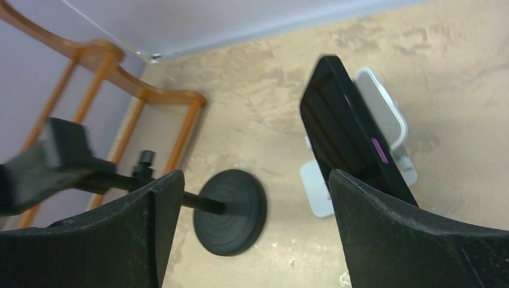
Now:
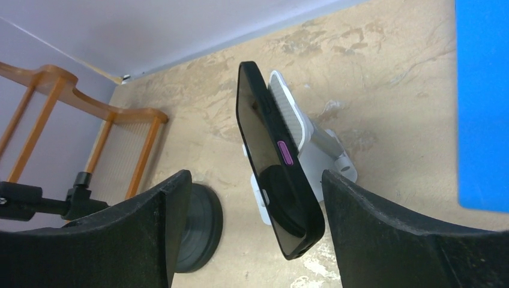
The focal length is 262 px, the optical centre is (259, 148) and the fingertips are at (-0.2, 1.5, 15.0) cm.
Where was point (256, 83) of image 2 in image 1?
[343, 78]
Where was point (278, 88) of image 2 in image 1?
[370, 85]
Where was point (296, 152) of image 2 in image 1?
[388, 150]
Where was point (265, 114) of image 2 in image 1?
[356, 110]
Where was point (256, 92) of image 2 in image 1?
[344, 87]
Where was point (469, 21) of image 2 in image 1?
out of view
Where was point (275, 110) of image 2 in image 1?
[364, 107]
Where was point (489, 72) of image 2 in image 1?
out of view
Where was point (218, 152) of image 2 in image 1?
[263, 140]
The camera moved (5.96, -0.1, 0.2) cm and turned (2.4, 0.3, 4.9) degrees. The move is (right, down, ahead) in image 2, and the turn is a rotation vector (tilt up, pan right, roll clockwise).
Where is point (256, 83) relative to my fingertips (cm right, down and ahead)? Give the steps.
In image 1: (343, 78)
Lens distortion: small
With the camera's turn undone = (343, 78) rotated by (-2.4, -0.3, -4.9) degrees = (335, 83)
Disparity in x = 335 - 256 = 79 px
Pixels from centre = 335 - 259 = 76 px
Depth = (focal length × move right - pixels from centre × move ahead) / disparity = (262 × 5.96 - 76 × 0.2) / 79 = (1561.52 - 15.2) / 79 = 1546.32 / 79 = 19.6 cm
Right of the camera = (x - centre x) × depth / focal length = (256 - 259) × 19.6 / 262 = -0.2 cm
Down from the camera = (y - centre y) × depth / focal length = (83 - 148) × 19.6 / 262 = -4.9 cm
From the fingertips = (right, down, depth) - fingertips = (-0.2, -4.9, 19.6) - (-0.2, 1.5, 15.0) = (0.0, -6.4, 4.6) cm
If I closed now, would that point be between the fingertips? no
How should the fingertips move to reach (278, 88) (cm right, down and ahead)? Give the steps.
In image 1: (370, 85)
Lens distortion: small
With the camera's turn undone = (370, 85) rotated by (-2.4, -0.3, -4.9) degrees = (362, 88)
Disparity in x = 362 - 278 = 84 px
Pixels from centre = 362 - 259 = 103 px
Depth = (focal length × move right - pixels from centre × move ahead) / disparity = (262 × 5.96 - 103 × 0.2) / 84 = (1561.52 - 20.6) / 84 = 1540.92 / 84 = 18.3 cm
Right of the camera = (x - centre x) × depth / focal length = (278 - 259) × 18.3 / 262 = 1.3 cm
Down from the camera = (y - centre y) × depth / focal length = (88 - 148) × 18.3 / 262 = -4.2 cm
From the fingertips = (right, down, depth) - fingertips = (1.3, -4.2, 18.3) - (-0.2, 1.5, 15.0) = (1.5, -5.7, 3.3) cm
If I closed now, would that point be between the fingertips? no
